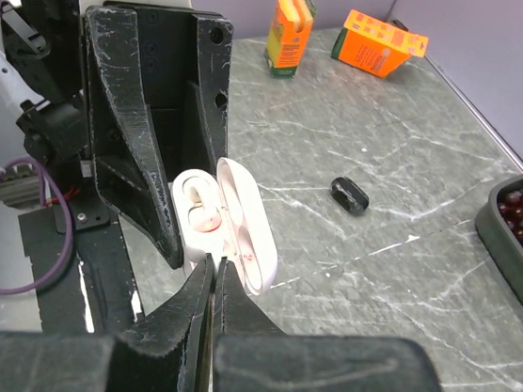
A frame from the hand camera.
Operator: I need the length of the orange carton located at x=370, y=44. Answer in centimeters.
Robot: 13.6
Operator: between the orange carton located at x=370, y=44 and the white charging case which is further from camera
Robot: orange carton
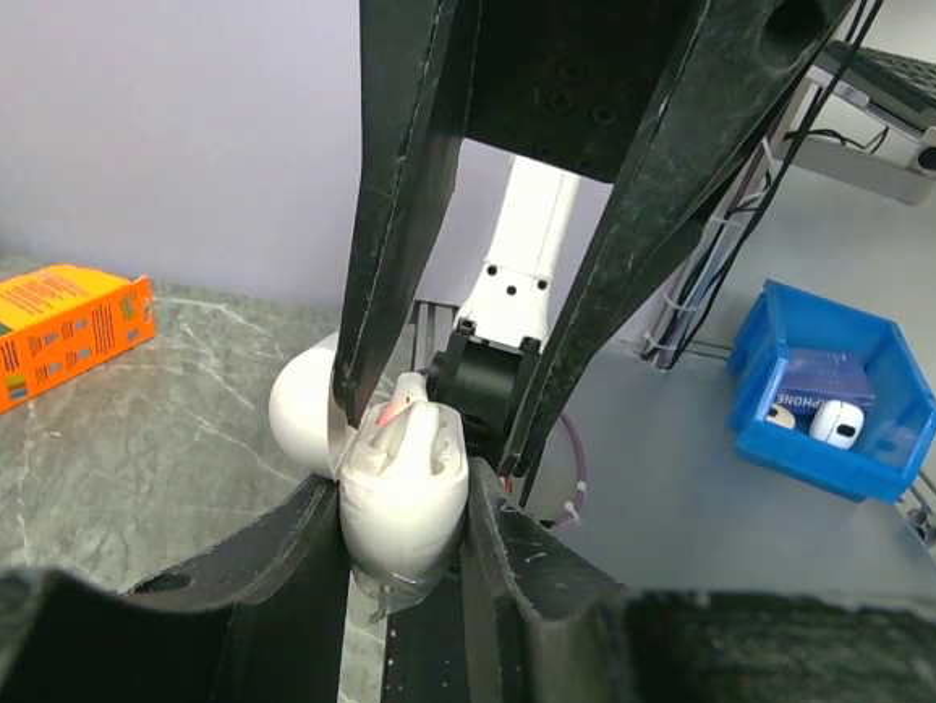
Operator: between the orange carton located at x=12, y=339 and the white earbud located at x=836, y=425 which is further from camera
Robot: white earbud
